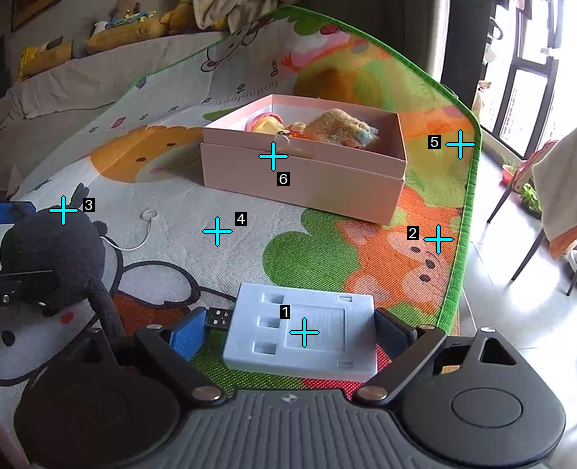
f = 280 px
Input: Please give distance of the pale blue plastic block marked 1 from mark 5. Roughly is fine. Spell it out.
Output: Fifteen inches
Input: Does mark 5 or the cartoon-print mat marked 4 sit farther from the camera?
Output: Mark 5
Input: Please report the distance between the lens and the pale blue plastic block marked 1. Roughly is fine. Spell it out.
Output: Five inches
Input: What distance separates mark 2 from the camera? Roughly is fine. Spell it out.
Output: Ten inches
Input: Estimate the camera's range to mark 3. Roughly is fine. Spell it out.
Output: Six inches
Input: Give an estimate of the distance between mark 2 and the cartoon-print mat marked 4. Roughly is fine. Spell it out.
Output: Eight inches
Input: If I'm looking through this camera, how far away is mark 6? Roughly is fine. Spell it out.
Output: Ten inches
